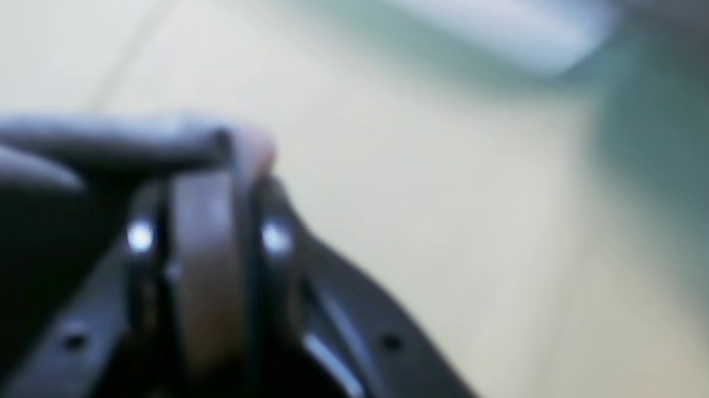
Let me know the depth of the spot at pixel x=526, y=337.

40.4 centimetres

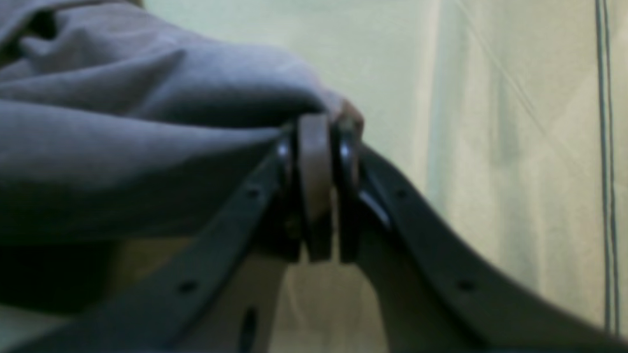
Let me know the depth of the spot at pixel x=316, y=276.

21.8 centimetres

